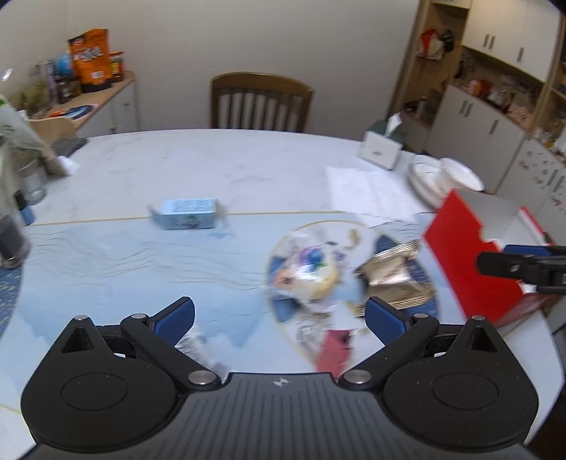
the small pale blue carton near (179, 214) distance from lens = 32.7 cm
the small pale blue carton near (179, 214) span across = 4.0 cm
